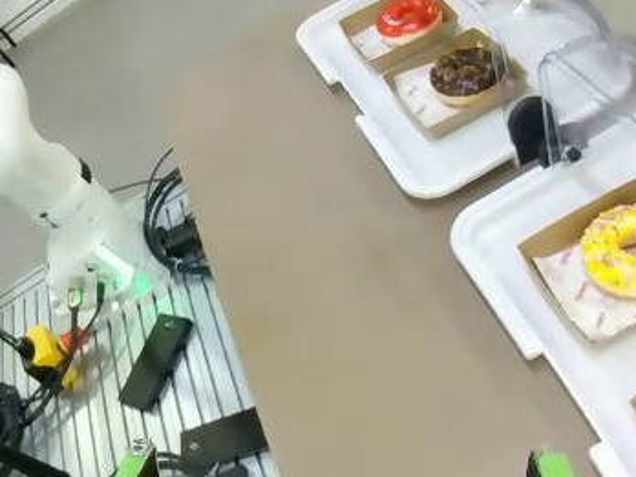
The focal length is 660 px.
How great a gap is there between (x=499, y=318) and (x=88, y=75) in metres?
3.159

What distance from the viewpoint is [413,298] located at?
662mm

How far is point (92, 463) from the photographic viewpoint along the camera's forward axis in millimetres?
880

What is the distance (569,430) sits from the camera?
0.519 meters

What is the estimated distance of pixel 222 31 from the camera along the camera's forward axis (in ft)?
9.690

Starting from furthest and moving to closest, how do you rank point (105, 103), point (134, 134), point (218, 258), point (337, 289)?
point (105, 103)
point (134, 134)
point (218, 258)
point (337, 289)

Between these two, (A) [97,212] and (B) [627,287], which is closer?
(B) [627,287]

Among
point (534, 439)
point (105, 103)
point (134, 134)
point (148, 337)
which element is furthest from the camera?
point (105, 103)

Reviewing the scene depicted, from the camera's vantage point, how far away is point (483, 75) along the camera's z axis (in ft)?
2.543

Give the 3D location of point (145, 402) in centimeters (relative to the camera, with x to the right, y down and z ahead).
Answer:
(-24.3, 22.9, 88.9)

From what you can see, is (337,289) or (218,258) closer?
(337,289)

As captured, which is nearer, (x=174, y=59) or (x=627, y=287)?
(x=627, y=287)

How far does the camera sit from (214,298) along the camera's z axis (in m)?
0.962

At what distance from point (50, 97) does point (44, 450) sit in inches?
111.59

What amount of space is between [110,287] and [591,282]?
2.422 feet

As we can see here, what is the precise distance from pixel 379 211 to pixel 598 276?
0.269m

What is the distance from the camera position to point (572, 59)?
0.538 metres

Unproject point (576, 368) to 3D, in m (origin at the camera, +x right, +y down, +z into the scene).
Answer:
(0.227, 0.111, 0.544)

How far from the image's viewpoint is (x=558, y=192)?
653mm

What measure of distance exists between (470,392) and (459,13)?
56.3 centimetres

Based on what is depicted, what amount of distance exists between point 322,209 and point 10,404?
0.616 metres

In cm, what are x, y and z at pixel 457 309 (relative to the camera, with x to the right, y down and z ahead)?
(13.6, 6.8, 63.4)

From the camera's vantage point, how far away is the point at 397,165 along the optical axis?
0.746 metres
